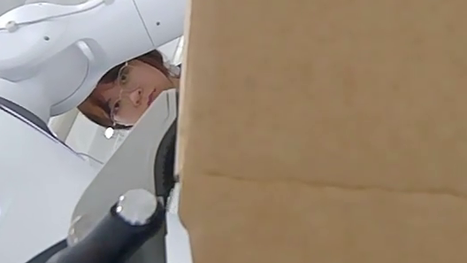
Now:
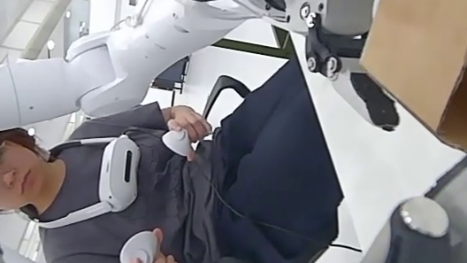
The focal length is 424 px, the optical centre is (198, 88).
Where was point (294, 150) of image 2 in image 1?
hidden
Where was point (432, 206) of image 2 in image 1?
moved
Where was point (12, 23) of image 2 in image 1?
out of view
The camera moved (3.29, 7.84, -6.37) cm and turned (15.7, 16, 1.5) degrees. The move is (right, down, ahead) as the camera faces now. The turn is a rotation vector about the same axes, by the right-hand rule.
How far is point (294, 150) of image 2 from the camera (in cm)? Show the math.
Match in image 1: hidden, so can't triangulate
Estimated depth ≈ 73.6 cm
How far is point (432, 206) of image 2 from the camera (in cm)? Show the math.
Match in image 1: it moved, so can't triangulate
Estimated depth ≈ 7.7 cm
